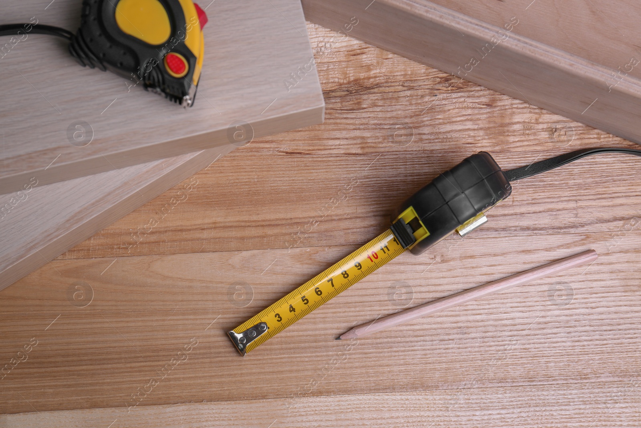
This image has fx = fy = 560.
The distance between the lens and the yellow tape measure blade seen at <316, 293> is 34.6 centimetres.
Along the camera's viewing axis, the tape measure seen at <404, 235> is 33.6 centimetres out.
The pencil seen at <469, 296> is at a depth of 35.1 centimetres.
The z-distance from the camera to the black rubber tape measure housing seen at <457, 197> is 31.7 centimetres.
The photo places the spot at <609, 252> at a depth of 36.5 centimetres.
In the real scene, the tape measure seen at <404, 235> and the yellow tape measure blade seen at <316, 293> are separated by 6.5 centimetres, point to point.
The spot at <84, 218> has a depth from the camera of 33.6 centimetres.
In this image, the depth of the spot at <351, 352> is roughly 35.3 centimetres.
